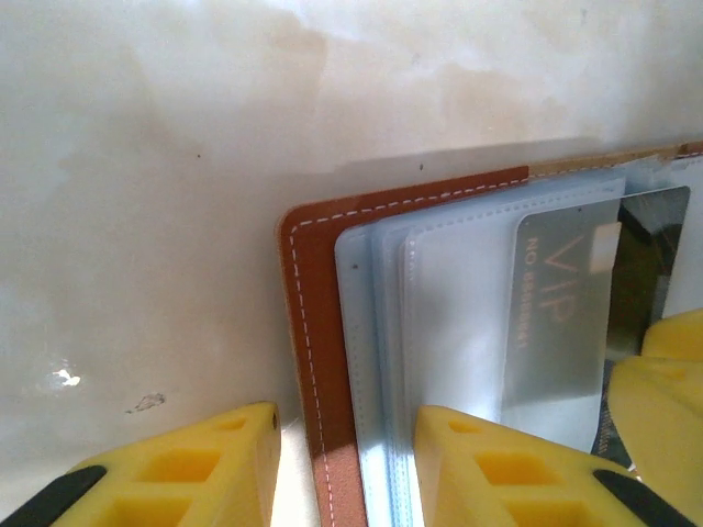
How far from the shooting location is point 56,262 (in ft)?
0.239

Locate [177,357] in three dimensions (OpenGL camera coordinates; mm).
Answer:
(-33, -18, -85)

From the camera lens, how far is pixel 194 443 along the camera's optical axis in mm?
71

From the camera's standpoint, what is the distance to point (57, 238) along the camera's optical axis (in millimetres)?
72

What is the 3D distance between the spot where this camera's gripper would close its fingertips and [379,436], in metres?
0.007

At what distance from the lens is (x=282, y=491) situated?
0.103 meters

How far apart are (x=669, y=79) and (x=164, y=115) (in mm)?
114

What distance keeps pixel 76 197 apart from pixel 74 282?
0.050ft

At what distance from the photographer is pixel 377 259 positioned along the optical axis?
7.9 cm

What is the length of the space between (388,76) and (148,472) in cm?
7.9

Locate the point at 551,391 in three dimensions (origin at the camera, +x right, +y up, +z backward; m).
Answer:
(0.050, -0.030, -0.103)

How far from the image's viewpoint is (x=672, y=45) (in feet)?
0.328

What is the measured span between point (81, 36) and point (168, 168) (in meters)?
0.022

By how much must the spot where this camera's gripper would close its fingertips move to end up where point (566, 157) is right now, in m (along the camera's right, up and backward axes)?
(0.051, 0.060, -0.006)

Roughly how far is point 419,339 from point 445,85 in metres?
0.051

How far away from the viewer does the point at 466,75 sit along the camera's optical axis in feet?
0.282

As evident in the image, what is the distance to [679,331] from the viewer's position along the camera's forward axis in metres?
0.105

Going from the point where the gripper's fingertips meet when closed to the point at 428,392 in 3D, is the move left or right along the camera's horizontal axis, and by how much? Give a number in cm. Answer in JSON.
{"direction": "right", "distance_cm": 1.7}

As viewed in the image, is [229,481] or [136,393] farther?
[136,393]

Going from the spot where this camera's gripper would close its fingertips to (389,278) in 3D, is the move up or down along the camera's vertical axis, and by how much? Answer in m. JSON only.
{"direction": "up", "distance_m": 0.032}

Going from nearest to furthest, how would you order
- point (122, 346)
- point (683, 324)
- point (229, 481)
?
point (229, 481)
point (122, 346)
point (683, 324)

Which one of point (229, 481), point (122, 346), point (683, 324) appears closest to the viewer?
point (229, 481)

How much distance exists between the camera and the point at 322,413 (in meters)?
0.089

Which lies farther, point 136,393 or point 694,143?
point 694,143

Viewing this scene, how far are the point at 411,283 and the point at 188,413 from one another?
0.053 m

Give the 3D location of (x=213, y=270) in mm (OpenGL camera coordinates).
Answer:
(-25, -1, -82)

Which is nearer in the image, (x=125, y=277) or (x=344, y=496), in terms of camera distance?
(x=125, y=277)
